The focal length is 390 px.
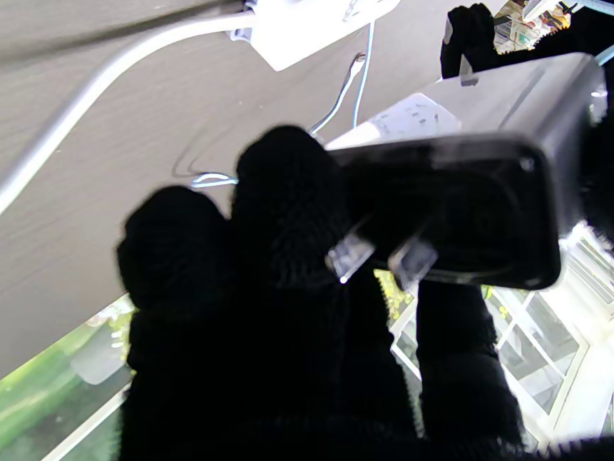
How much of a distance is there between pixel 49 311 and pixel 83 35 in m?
0.274

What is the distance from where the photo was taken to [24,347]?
368mm

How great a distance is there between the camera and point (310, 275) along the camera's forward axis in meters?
0.064

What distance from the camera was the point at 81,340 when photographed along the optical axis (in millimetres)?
478

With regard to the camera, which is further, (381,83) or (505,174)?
(381,83)

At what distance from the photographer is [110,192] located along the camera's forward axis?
0.257 metres

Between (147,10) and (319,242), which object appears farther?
(147,10)

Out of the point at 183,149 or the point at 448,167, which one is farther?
the point at 183,149

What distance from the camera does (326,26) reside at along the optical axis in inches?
8.35

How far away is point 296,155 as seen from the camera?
0.068 metres

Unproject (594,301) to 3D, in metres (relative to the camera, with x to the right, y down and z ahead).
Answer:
(0.683, 0.169, 0.873)

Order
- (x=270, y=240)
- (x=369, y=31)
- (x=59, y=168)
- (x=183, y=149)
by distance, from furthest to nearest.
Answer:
(x=369, y=31)
(x=183, y=149)
(x=59, y=168)
(x=270, y=240)

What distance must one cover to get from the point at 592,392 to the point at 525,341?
7.66 inches

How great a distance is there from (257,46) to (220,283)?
16.7 centimetres

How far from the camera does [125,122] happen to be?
0.685 feet

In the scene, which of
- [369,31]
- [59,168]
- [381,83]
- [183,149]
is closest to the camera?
[59,168]

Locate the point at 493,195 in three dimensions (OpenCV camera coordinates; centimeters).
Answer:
(3.6, -0.7, 7.1)

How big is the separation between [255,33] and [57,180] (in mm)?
125

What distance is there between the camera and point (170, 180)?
12.09 inches

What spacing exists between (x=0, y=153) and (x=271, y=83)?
7.07 inches

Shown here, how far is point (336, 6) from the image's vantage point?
0.649 feet

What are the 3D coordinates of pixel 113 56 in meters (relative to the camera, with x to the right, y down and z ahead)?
(-0.074, -0.067, 0.155)

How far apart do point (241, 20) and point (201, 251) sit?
0.519ft
